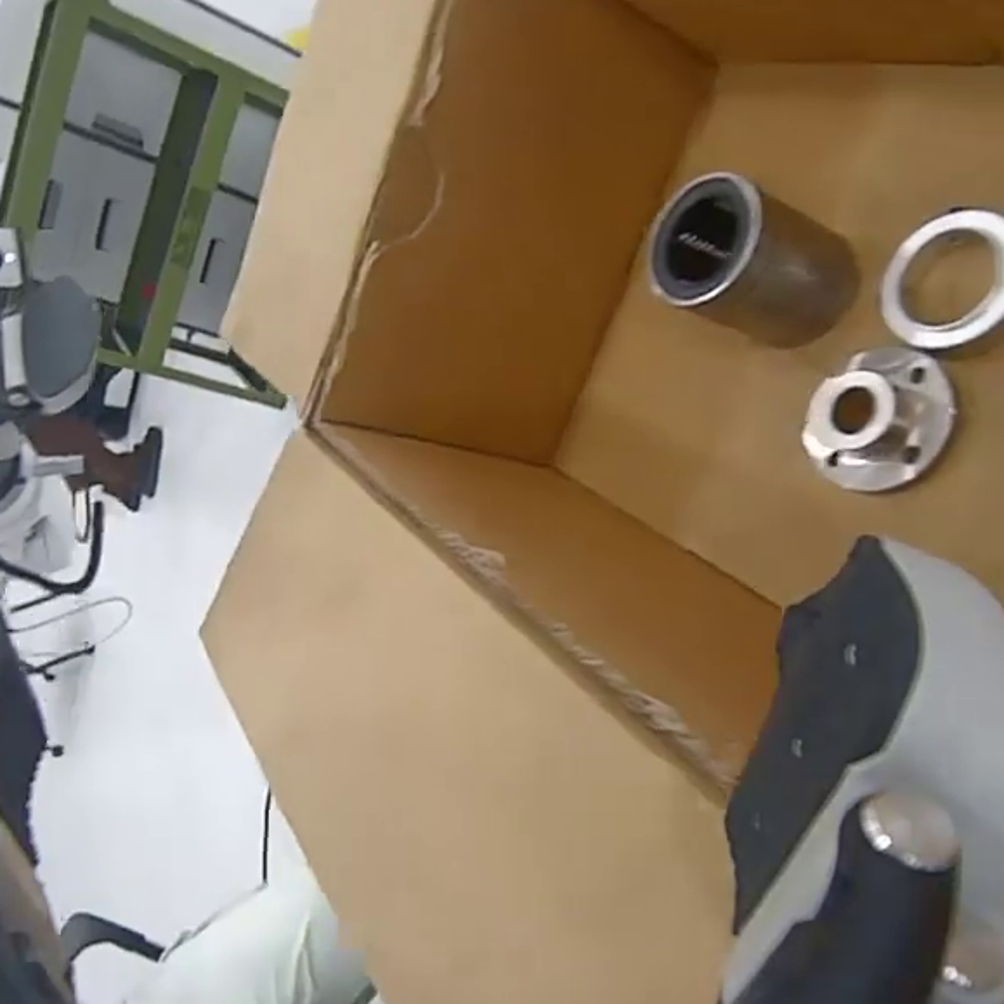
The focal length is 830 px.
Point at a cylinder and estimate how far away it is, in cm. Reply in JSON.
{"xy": [756, 264], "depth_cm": 30.1}
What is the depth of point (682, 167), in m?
0.415
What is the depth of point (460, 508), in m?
0.332
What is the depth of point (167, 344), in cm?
181.6
